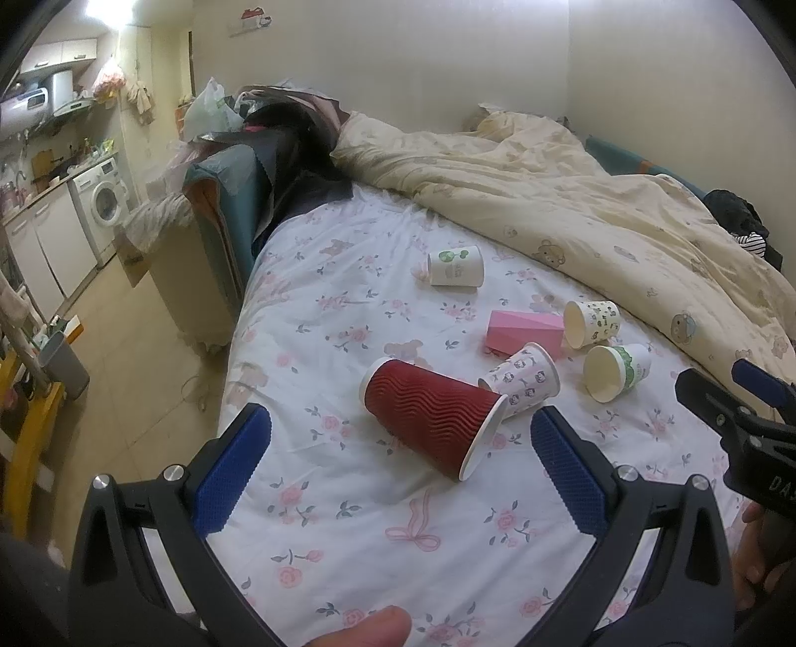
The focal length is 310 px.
Q1. Horizontally in the photo, is the path from the red ribbed cup near 431,416 to the green-banded cup near 617,371 to the right or to the left?
A1. right

Q2. If the green clover were pushed to the green-banded cup near 617,371, would it move closer to the viewer or farther from the viewer?
A2. closer

Q3. In image coordinates, must the kitten-print cup near 523,381 move up or down to reach the green clover?
A3. up

Q4. Where the green clover near 455,267 currently is, that's where the pink faceted cup near 523,331 should go; what's the move in the camera's left/right, up/down and forward/back directions? Answer in centimeters.
A4. left: 6.4 cm, then up: 9.3 cm, then forward: 10.2 cm

Q5. To place the red ribbed cup near 431,416 at the cartoon-print cup near 592,324, which direction across the image would it travel, left or right?
A5. right

Q6. To reach the kitten-print cup near 523,381, which is stationary, would the green clover move closer to the camera or farther from the camera?
A6. closer

Q7. To get the green clover to the green-banded cup near 617,371, which way does it have to go in the frame: down or up?
A7. down

